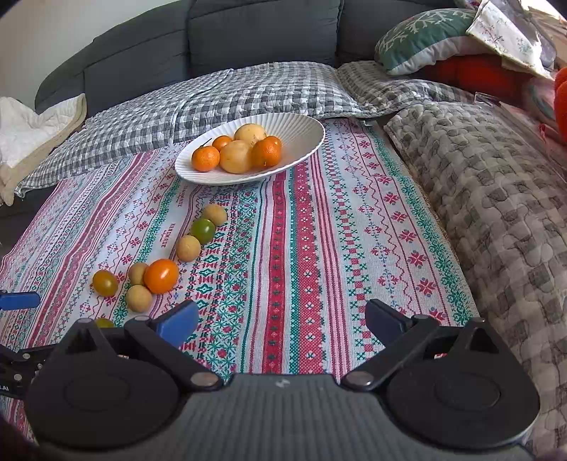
Find which of the spot at (256, 273) and the spot at (128, 70) lies farther from the camera. -> spot at (128, 70)
How much distance separates the camera from the spot at (291, 42), in mm? Just the number. -> 711
Estimate the distance between the camera and the spot at (179, 84). (Unit: mm) Just the number. -> 769
Estimate the camera's range to the spot at (282, 79). (Unit: mm) Just the number. -> 537
Distance of the spot at (374, 231) from the lens, in mm? Just the number. -> 245
What's the camera's distance to the spot at (358, 224), in mm? Just the number. -> 256
Find the distance between the spot at (128, 70) and the spot at (282, 79). (Unit: mm) Just the number. -> 789
